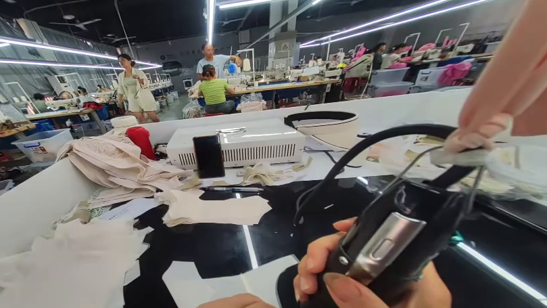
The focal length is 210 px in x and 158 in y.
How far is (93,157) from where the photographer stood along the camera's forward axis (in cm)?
41.5

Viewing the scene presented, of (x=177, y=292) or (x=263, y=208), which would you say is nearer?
(x=177, y=292)

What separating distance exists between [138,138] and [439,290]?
0.69m

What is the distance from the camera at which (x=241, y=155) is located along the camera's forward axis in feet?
2.08

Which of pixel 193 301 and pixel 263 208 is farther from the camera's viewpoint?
pixel 263 208

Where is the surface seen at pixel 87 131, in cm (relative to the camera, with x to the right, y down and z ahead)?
(-302.7, -58.4, 285.6)

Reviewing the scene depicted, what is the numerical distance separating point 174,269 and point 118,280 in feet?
0.28

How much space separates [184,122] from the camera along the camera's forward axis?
76.3 cm

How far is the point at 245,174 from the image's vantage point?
57.8cm

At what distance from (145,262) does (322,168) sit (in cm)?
52.4

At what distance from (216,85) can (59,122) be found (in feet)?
8.71

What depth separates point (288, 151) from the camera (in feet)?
2.19

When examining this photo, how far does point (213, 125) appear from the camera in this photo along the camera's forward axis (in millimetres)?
748

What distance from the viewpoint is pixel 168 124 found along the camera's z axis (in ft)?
2.46

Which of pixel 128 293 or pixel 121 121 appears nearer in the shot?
pixel 128 293

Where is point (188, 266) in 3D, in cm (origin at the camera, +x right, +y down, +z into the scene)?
(-12.0, 22.5, 26.8)

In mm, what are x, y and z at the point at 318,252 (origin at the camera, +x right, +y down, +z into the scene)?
(33, 97, 163)

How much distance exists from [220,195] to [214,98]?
258.9cm

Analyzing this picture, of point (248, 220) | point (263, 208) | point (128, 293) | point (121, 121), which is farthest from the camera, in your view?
point (121, 121)

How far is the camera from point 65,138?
1.61 metres

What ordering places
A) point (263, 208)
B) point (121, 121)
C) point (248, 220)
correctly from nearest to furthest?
point (248, 220) < point (263, 208) < point (121, 121)

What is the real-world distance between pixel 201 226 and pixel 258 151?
1.129 ft

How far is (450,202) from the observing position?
12.4 centimetres
